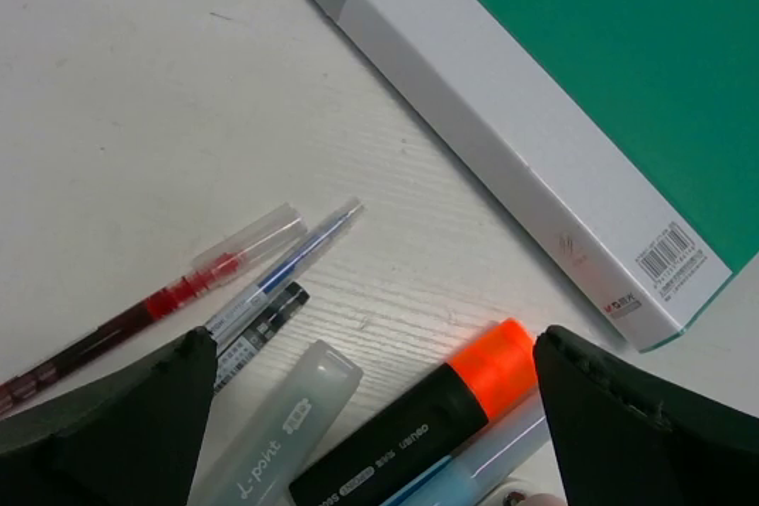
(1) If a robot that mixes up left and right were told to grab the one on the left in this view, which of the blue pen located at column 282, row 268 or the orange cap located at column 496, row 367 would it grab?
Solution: the orange cap
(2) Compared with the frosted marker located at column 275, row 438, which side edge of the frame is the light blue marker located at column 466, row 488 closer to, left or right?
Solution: right
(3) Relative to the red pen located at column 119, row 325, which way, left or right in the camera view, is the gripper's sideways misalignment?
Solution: right
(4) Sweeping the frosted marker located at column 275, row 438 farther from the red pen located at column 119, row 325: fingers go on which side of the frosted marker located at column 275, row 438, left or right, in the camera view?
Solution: left
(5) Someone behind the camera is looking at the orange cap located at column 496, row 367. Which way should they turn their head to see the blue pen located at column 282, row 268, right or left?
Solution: left
